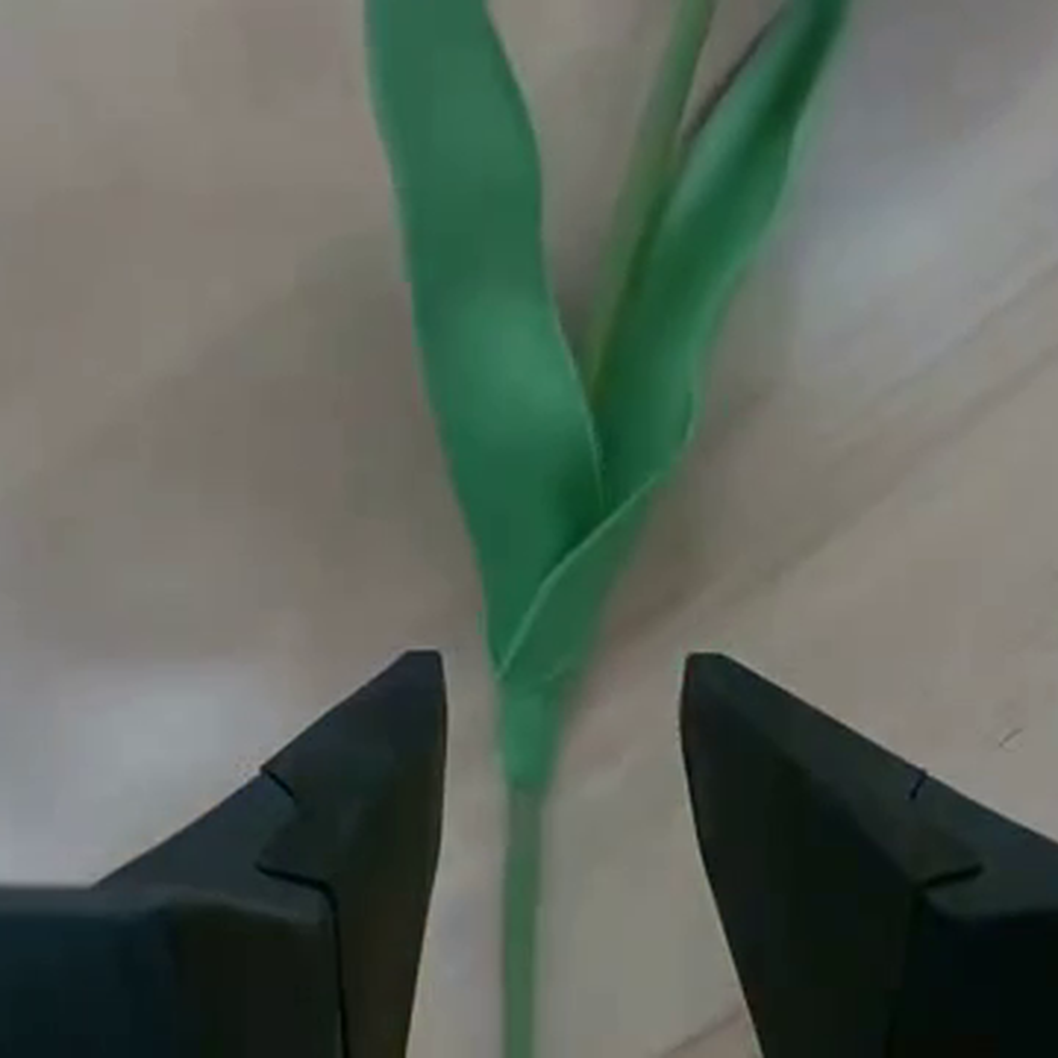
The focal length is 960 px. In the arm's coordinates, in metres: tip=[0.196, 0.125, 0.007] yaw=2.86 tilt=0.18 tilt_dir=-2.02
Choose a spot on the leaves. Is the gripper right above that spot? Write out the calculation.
Leaves: at (553, 383)
Spot straight below the gripper: (559, 653)
Offset right in the image: about -0.002 m
Offset up in the image: about 0.036 m
Image right, in the arm's axes = (cos(yaw), sin(yaw)) = (cos(2.86), sin(2.86)) = (-0.961, 0.278)
Image up, in the arm's axes = (-sin(yaw), cos(yaw)) = (-0.278, -0.961)
Move = offset right * image right + offset up * image up = -0.002 * (-0.961, 0.278) + 0.036 * (-0.278, -0.961) = (-0.008, -0.035) m
Goal = tip + move = (0.196, 0.125) + (-0.008, -0.035) = (0.188, 0.090) m
Distance to move = sqrt((-0.008)^2 + (-0.035)^2) = 0.036 m
Lined up (within 0.02 m)? 0.036 >= 0.02, so no
